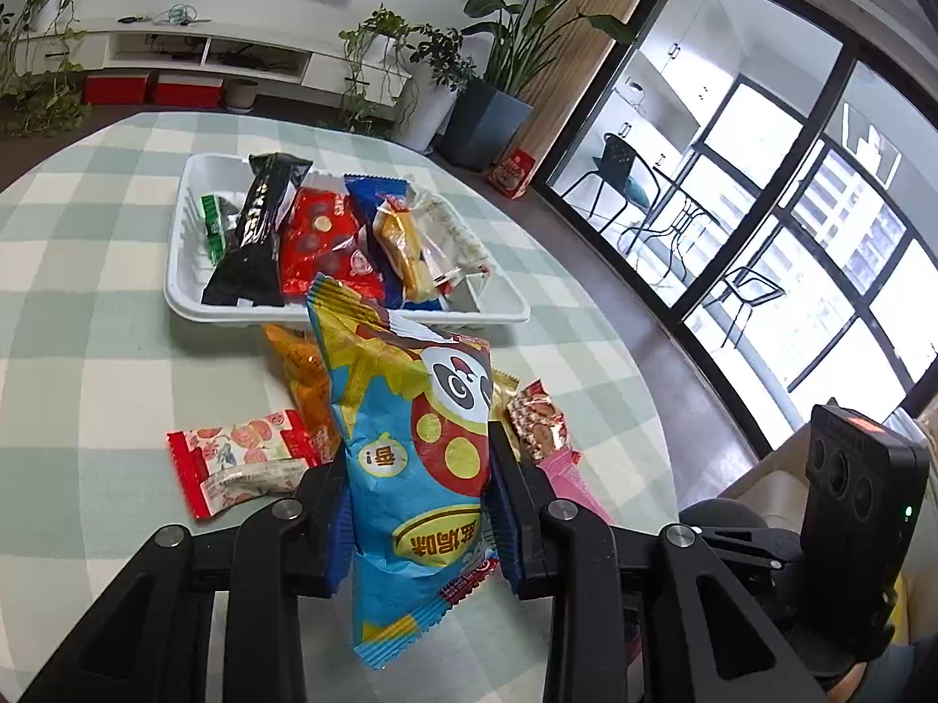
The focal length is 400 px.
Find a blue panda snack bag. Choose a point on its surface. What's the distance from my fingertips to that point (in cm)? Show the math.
Where the fingertips would meet: at (422, 437), depth ≈ 13.1 cm
Blue panda snack bag: at (412, 388), depth ≈ 9.3 cm
Forward = object depth − fingertip depth = 9.3 − 13.1 = -3.8 cm
Right of the fingertips ≈ -0.2 cm
Down from the fingertips ≈ -2.2 cm
Total distance = √(forward² + right² + down²) = √((-3.8)² + (-0.2)² + (-2.2)²) = 4.4 cm
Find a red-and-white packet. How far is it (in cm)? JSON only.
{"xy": [226, 464], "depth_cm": 15.8}
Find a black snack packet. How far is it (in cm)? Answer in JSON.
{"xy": [247, 269], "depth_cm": 22.2}
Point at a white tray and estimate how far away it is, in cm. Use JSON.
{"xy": [208, 172], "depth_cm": 28.6}
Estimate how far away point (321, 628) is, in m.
0.131
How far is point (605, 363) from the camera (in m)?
0.389
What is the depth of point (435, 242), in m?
0.356
